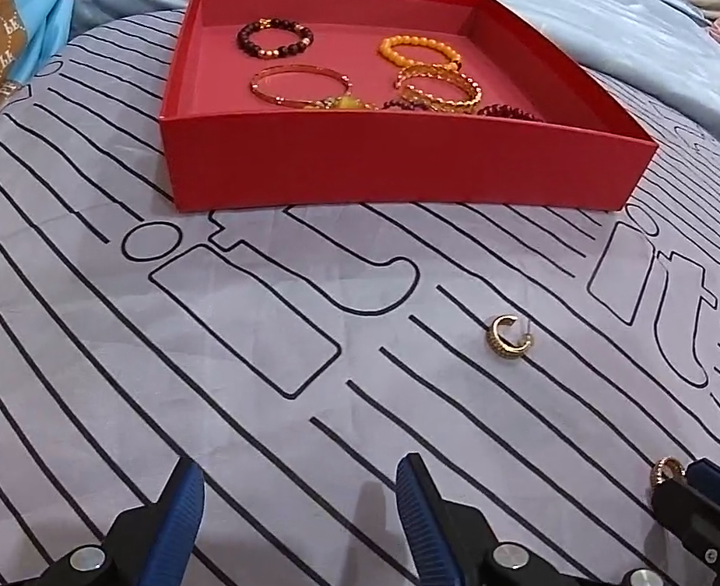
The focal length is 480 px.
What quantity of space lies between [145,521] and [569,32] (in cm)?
50.3

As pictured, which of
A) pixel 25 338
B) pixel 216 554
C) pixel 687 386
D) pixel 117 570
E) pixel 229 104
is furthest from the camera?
pixel 229 104

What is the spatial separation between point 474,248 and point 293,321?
89 millimetres

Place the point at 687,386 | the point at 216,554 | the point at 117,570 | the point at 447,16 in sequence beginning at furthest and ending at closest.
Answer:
1. the point at 447,16
2. the point at 687,386
3. the point at 216,554
4. the point at 117,570

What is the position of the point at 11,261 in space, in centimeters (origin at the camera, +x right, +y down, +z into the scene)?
(-14.9, -1.8, 16.7)

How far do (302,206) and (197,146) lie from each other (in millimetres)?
56

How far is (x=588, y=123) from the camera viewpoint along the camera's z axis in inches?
10.33

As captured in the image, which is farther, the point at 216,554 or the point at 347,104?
the point at 347,104

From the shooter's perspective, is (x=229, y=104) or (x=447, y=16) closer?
(x=229, y=104)

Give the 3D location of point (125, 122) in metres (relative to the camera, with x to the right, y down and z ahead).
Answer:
(-0.130, -0.101, 0.239)

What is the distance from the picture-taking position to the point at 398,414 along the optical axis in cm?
15.5

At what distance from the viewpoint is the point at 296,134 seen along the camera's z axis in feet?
0.580

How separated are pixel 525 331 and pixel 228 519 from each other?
5.16 inches

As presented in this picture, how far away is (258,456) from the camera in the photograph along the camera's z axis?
13.9 cm

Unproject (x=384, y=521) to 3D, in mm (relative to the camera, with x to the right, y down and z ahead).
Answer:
(9, 68, 133)

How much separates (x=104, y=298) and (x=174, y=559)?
0.379ft

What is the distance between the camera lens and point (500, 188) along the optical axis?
22.1cm

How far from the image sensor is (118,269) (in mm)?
174

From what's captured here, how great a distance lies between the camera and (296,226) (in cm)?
20.1

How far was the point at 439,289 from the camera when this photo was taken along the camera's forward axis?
0.190 m

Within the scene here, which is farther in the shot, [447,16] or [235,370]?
[447,16]

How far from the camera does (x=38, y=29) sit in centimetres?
30.4

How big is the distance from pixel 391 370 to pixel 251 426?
0.170 ft
